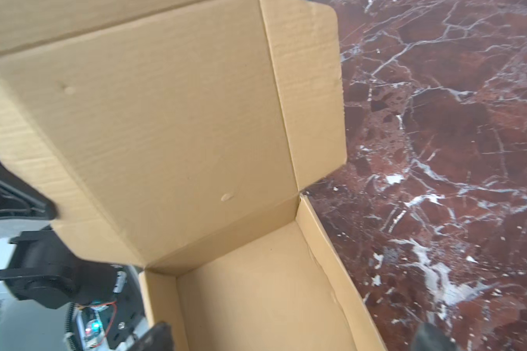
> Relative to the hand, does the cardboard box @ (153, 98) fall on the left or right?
Left
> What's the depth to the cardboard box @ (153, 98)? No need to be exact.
0.14 m
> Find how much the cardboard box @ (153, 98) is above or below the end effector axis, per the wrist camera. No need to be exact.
0.06 m up
